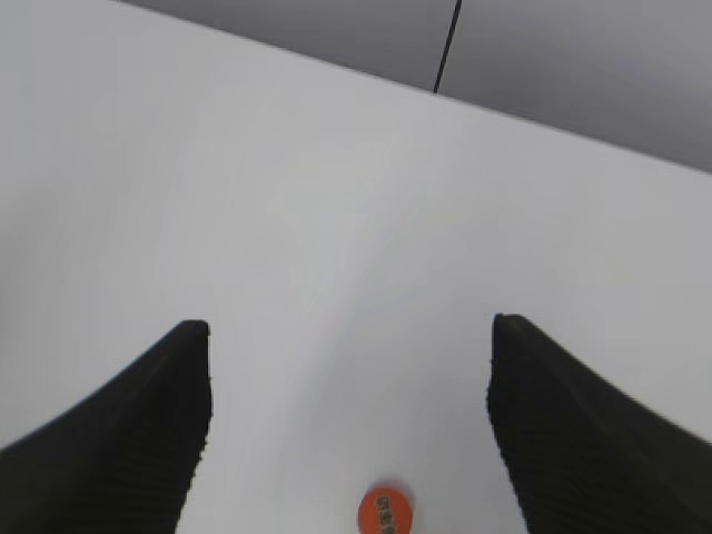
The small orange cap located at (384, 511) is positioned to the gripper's right.
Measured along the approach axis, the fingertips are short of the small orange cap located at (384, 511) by 11 cm.
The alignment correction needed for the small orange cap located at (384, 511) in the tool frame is 2 cm right and 18 cm down.
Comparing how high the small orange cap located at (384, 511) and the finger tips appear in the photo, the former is lower.
